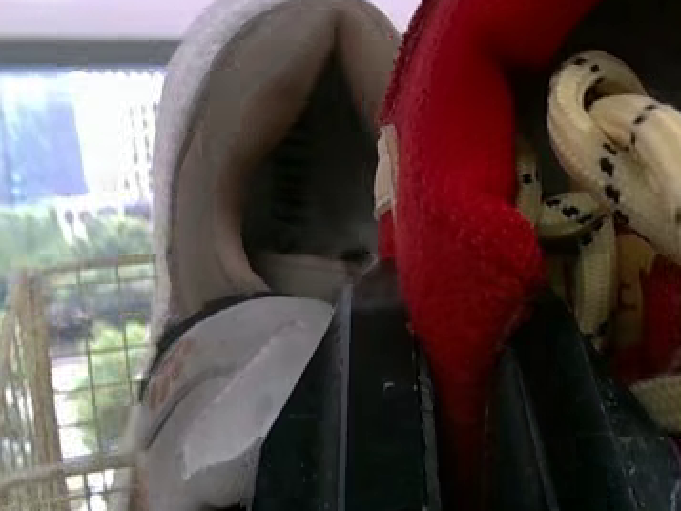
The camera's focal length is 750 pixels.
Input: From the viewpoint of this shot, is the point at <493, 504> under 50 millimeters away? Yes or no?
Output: No.
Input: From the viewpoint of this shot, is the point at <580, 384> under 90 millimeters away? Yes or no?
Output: Yes.
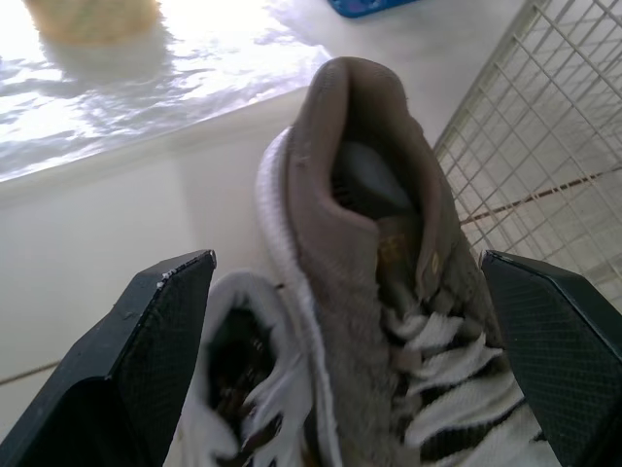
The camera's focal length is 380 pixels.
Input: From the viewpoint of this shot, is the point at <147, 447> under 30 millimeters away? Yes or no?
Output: No.
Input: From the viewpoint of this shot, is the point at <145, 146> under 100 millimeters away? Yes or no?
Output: No.
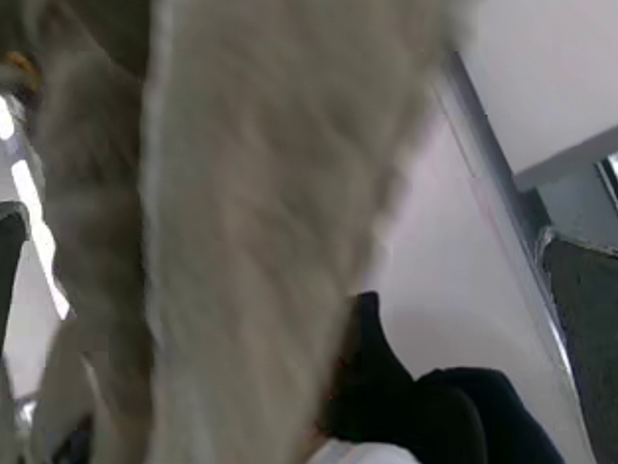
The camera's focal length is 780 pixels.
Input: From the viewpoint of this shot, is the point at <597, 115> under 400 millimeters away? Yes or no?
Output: No.
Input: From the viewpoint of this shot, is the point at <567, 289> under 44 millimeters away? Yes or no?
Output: No.
